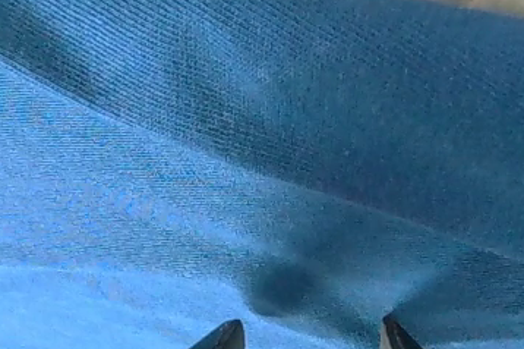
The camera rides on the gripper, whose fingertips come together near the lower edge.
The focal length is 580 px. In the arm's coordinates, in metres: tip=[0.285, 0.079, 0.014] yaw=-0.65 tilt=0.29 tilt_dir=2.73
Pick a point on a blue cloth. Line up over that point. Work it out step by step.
Blue cloth: pixel (116, 154)
Where the gripper would land: (316, 318)
Offset right in the picture: about -0.041 m
Offset up in the picture: about 0.048 m
Picture right, in the arm's axes = (cos(yaw), sin(yaw)) = (cos(-0.65), sin(-0.65)) = (0.796, -0.605)
Picture up, in the arm's axes = (-sin(yaw), cos(yaw)) = (0.605, 0.796)
Move = offset right * picture right + offset up * picture up = -0.041 * (0.796, -0.605) + 0.048 * (0.605, 0.796) = (-0.004, 0.063) m
Target = tip + move = (0.285, 0.079) + (-0.004, 0.063) = (0.281, 0.142) m
Length of the move = sqrt((-0.004)^2 + 0.063^2) = 0.063 m
Lined up before moving (within 0.02 m)? 0.063 >= 0.02, so no
